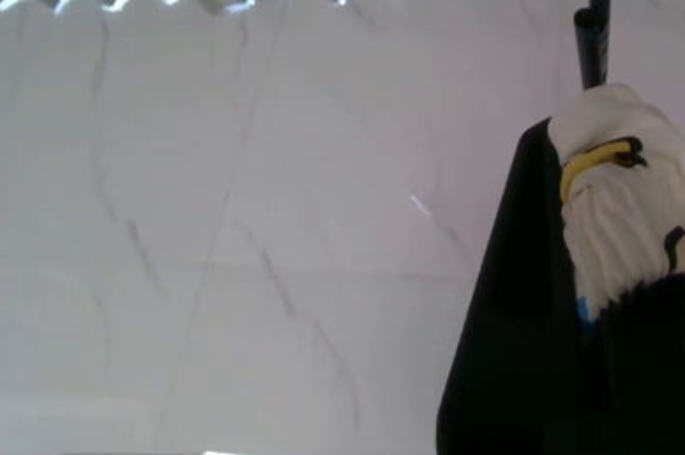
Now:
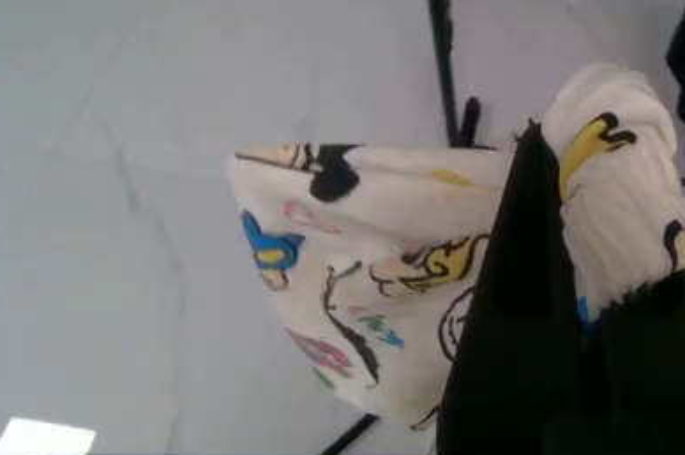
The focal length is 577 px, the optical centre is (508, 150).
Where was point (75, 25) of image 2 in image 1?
[202, 122]
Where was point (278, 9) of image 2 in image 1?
[385, 66]
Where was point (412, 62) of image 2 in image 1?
[533, 97]
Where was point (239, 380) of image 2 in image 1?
out of view
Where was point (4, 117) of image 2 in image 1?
[163, 227]
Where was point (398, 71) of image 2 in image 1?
[521, 110]
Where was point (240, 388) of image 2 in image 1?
out of view
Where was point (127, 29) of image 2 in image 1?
[249, 116]
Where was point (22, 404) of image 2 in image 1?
out of view
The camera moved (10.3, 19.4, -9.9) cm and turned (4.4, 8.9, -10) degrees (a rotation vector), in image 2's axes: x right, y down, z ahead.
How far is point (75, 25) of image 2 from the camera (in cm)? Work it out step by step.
Match in image 1: (202, 122)
Lens distortion: small
With the camera's turn undone = (202, 122) rotated by (-4.4, -8.9, 10) degrees = (85, 99)
Parallax in y = 99 - 25 = 74 px
Pixels from centre = 99 - 150 = -51 px
Depth = (focal length × move down - pixels from centre × move ahead) / parallax = (577 × 19.4 - (-51) × (-9.9)) / 74 = (11193.8 - 504.9) / 74 = 10688.9 / 74 = 144.4 cm
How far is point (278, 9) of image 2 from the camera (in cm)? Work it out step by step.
Match in image 1: (385, 66)
Lens distortion: small
With the camera's turn undone = (385, 66) rotated by (-4.4, -8.9, 10) degrees = (303, 79)
Parallax in y = 79 - 9 = 70 px
Pixels from centre = 79 - 150 = -71 px
Depth = (focal length × move down - pixels from centre × move ahead) / parallax = (577 × 19.4 - (-71) × (-9.9)) / 70 = (11193.8 - 702.9) / 70 = 10490.9 / 70 = 149.9 cm
